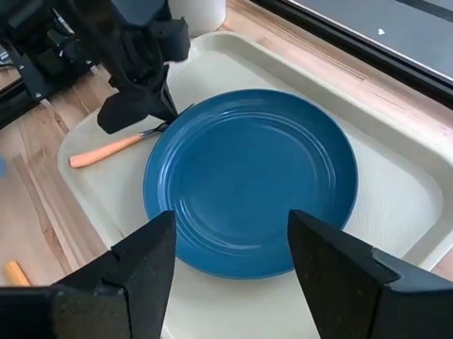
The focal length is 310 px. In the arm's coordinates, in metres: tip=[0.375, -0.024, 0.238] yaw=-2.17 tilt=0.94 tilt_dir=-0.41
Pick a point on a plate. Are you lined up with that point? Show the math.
Plate: pixel (253, 179)
Spot straight below the gripper: (276, 310)
Error right in the picture ~ -0.011 m
Error up in the picture ~ 0.147 m
Picture right, in the arm's axes = (cos(yaw), sin(yaw)) = (cos(-2.17), sin(-2.17)) = (-0.564, -0.826)
Picture up, in the arm's axes = (-sin(yaw), cos(yaw)) = (0.826, -0.564)
Move = error right * picture right + error up * picture up = -0.011 * (-0.564, -0.826) + 0.147 * (0.826, -0.564) = (0.128, -0.074) m
Target = tip + move = (0.375, -0.024) + (0.128, -0.074) = (0.503, -0.098) m
Length of the move = sqrt(0.128**2 + (-0.074)**2) = 0.148 m
Lined up (within 0.02 m)? 0.148 >= 0.02, so no
